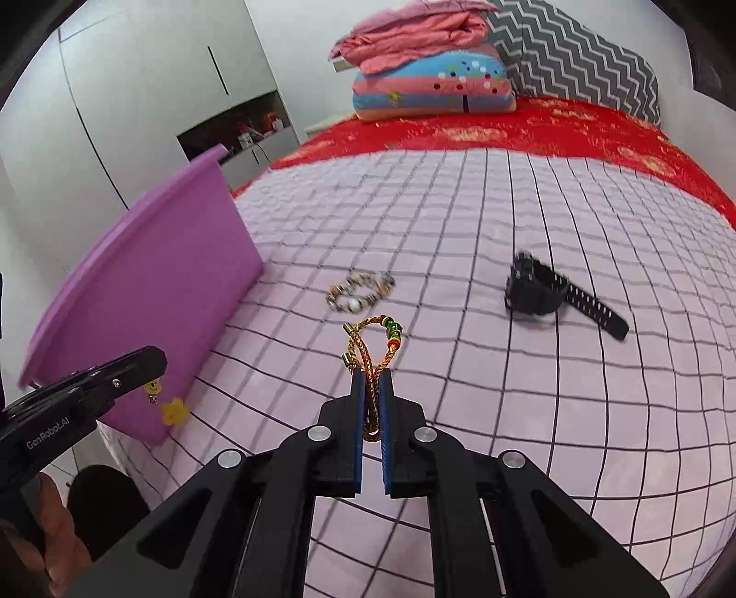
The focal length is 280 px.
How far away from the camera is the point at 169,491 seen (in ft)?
0.65

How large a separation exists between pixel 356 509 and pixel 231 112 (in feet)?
8.56

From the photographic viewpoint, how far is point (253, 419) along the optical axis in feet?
0.78

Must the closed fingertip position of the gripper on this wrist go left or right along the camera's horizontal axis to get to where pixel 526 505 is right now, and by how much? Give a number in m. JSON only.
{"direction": "right", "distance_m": 0.036}

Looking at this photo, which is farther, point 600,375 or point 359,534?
point 600,375

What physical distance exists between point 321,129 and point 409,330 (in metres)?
1.83

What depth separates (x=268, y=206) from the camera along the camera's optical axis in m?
0.57

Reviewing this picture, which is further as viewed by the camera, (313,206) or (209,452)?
(313,206)

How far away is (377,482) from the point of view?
178mm

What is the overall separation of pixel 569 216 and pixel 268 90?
2.40 metres

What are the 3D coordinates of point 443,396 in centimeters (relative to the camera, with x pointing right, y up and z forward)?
(5.8, -6.5, 21.2)

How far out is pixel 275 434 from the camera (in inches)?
8.78

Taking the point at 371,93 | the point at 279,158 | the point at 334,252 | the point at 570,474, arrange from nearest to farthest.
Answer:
the point at 570,474, the point at 334,252, the point at 371,93, the point at 279,158

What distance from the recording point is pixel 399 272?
0.32 m

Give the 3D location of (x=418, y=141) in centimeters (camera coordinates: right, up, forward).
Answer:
(13.4, 47.2, 66.4)

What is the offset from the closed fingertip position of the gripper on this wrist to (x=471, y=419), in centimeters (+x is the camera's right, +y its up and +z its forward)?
(7.5, -4.3, 6.4)

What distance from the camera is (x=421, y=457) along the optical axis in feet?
0.24

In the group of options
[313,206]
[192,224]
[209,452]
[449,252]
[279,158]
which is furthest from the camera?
[279,158]

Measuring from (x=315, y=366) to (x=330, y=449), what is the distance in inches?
7.62

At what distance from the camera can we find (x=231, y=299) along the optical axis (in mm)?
335

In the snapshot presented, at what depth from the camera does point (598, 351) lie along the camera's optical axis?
191 millimetres

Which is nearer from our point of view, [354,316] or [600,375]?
[600,375]

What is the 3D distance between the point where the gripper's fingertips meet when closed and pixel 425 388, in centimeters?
10.5

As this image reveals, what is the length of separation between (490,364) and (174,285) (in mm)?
316

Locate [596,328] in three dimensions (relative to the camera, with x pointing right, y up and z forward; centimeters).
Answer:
(21.6, -1.4, 20.6)

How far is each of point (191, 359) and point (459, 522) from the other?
12.70 inches

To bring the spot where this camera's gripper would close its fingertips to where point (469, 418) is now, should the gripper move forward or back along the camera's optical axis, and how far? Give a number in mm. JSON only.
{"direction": "forward", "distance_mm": 65}
